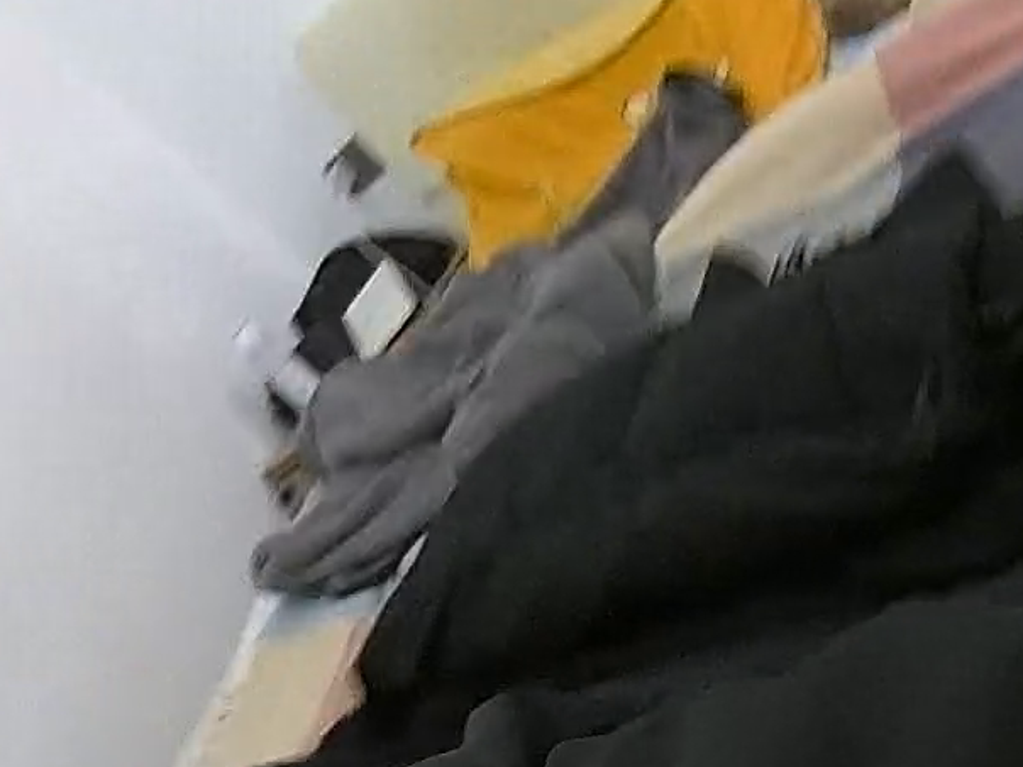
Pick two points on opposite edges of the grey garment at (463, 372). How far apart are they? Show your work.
Actual span ≈ 57.5 cm
Edge pixels: (253, 575), (630, 213)
Apparent span = √((630 − 253)² + (575 − 213)²) = 523 px
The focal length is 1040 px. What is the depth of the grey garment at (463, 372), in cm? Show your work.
Depth = focal length × actual span / apparent span = 1040 × 57.5 / 523 = 114.3 cm
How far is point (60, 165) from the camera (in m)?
1.727
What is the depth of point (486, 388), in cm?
88.9
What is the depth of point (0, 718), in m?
1.440
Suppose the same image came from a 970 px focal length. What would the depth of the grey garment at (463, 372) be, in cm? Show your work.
Depth = focal length × actual span / apparent span = 970 × 57.5 / 523 = 106.6 cm
